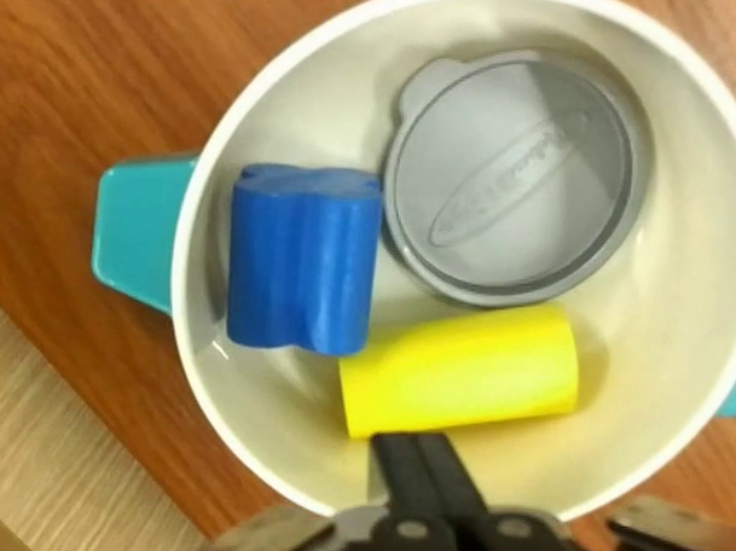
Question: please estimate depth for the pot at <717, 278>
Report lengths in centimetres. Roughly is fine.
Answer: 20 centimetres

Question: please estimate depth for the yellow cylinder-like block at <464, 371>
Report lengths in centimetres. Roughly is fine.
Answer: 23 centimetres

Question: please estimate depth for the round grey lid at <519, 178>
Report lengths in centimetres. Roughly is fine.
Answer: 23 centimetres

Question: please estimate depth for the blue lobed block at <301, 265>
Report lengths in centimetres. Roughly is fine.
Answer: 21 centimetres

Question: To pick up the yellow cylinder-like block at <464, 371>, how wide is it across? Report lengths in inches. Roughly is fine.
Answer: 1 inch

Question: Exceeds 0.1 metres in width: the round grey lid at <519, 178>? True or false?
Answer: false

